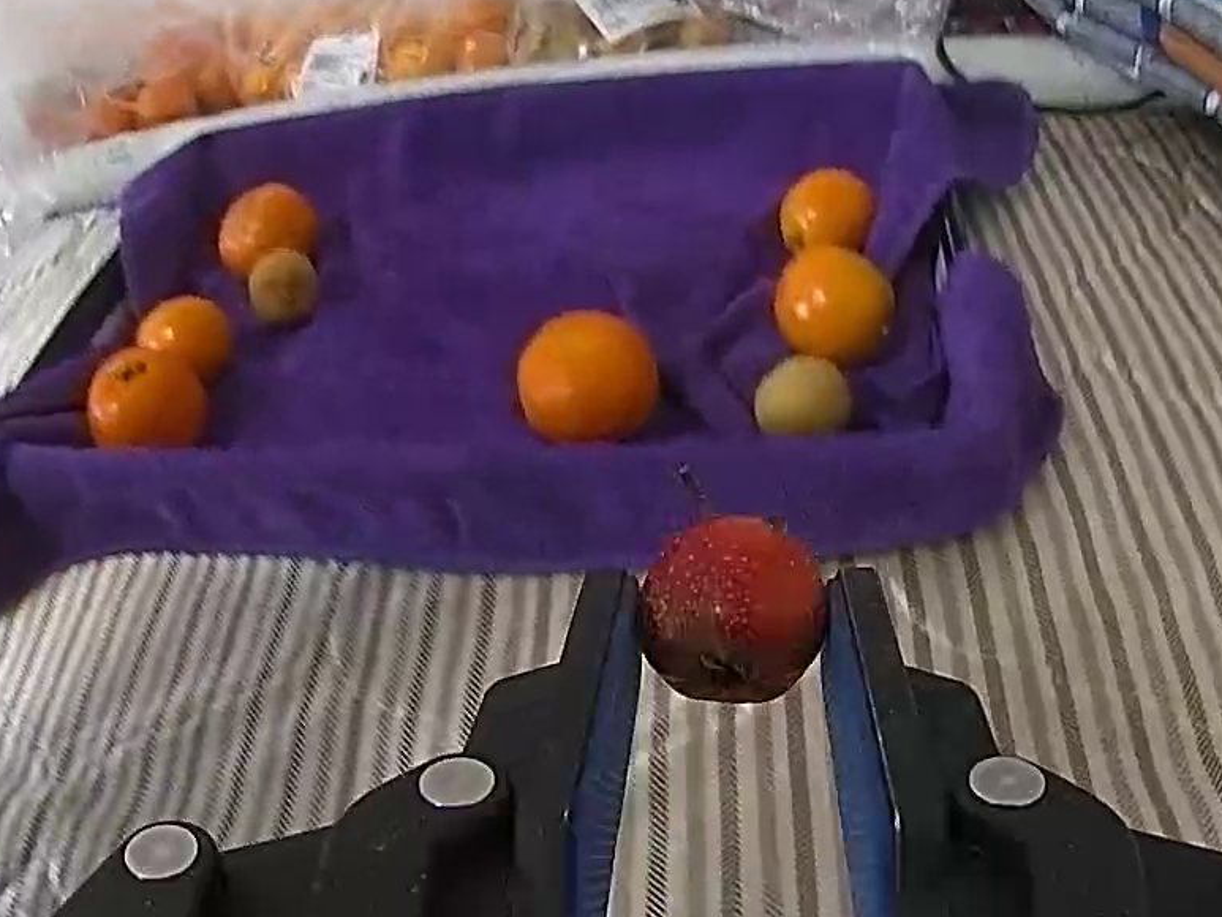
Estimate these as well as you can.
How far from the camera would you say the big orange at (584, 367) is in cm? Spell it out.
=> twenty-seven centimetres
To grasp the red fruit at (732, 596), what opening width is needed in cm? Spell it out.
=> two centimetres
